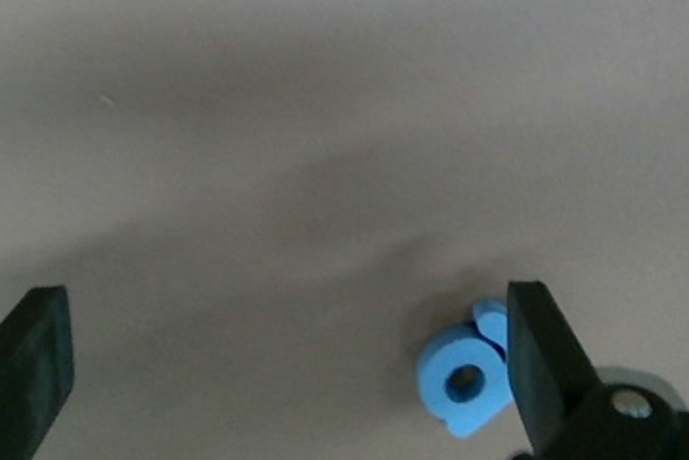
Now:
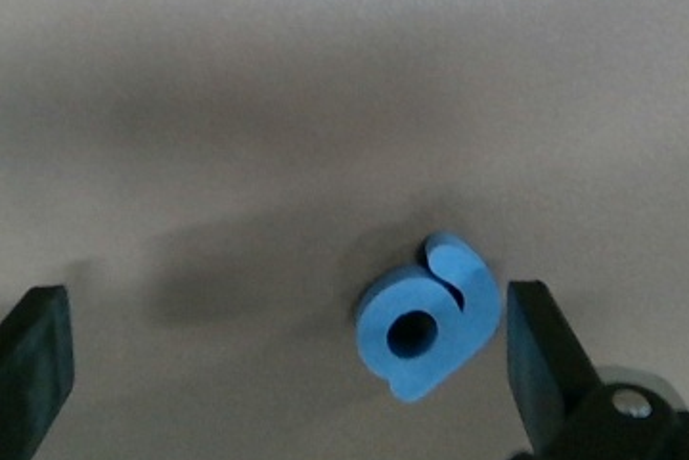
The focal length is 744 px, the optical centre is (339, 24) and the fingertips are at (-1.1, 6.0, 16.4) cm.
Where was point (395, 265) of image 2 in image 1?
[449, 326]
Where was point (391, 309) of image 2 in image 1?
[448, 363]
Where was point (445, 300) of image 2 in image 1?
[491, 356]
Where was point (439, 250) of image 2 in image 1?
[487, 316]
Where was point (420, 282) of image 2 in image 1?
[471, 342]
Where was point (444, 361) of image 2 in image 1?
[491, 404]
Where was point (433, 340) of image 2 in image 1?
[481, 388]
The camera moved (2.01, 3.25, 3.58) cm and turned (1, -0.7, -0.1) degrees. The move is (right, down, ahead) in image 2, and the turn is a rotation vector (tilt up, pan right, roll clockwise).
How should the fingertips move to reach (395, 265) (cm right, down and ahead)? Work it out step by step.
In image 1: (449, 326)
Lens distortion: small
Corrected for the turn = (449, 326) rotated by (-1, 0.7, 0.1) degrees = (459, 342)
Shift in y = 342 - 265 = 77 px
Pixels from centre = 342 - 24 = 318 px
Depth = (focal length × move down - pixels from centre × move ahead) / shift = (744 × 3.25 - 318 × 3.58) / 77 = (2418 - 1138.44) / 77 = 1279.56 / 77 = 16.6 cm
Right of the camera = (x - centre x) × depth / focal length = (395 - 339) × 16.6 / 744 = 1.2 cm
Down from the camera = (y - centre y) × depth / focal length = (265 - 24) × 16.6 / 744 = 5.4 cm
Offset = (right, down, depth) - fingertips = (1.2, 5.4, 16.6) - (-1.1, 6.0, 16.4) = (2.3, -0.6, 0.2) cm
Between the fingers? maybe
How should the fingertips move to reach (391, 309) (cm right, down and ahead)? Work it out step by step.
In image 1: (448, 363)
Lens distortion: small
Corrected for the turn = (448, 363) rotated by (-1, 0.7, 0.1) degrees = (458, 380)
Shift in y = 380 - 309 = 71 px
Pixels from centre = 380 - 24 = 356 px
Depth = (focal length × move down - pixels from centre × move ahead) / shift = (744 × 3.25 - 356 × 3.58) / 71 = (2418 - 1274.48) / 71 = 1143.52 / 71 = 16.1 cm
Right of the camera = (x - centre x) × depth / focal length = (391 - 339) × 16.1 / 744 = 1.1 cm
Down from the camera = (y - centre y) × depth / focal length = (309 - 24) × 16.1 / 744 = 6.2 cm
Offset = (right, down, depth) - fingertips = (1.1, 6.2, 16.1) - (-1.1, 6.0, 16.4) = (2.2, 0.2, -0.3) cm
Between the fingers? maybe
